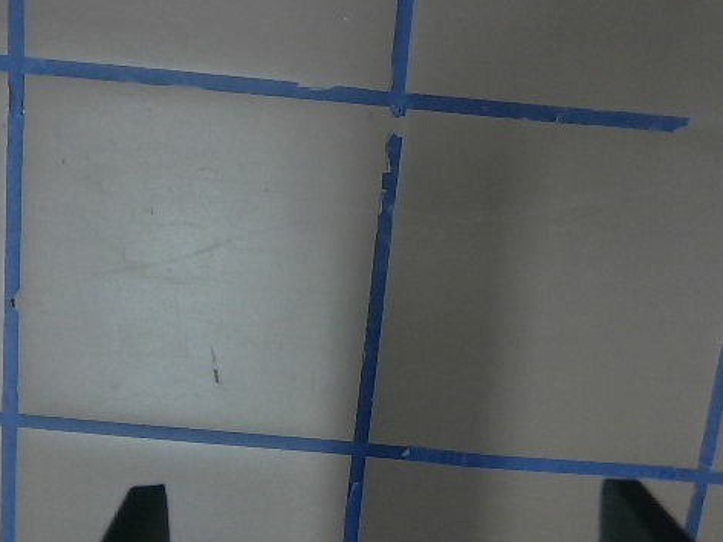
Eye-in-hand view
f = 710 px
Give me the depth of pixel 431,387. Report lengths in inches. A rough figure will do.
19in.

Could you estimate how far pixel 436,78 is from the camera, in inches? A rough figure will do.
17in.

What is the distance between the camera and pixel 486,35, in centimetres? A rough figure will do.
44cm.

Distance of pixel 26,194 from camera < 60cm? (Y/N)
Y.

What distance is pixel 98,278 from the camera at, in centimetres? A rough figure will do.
46cm.

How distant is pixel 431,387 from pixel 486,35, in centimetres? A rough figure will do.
23cm.

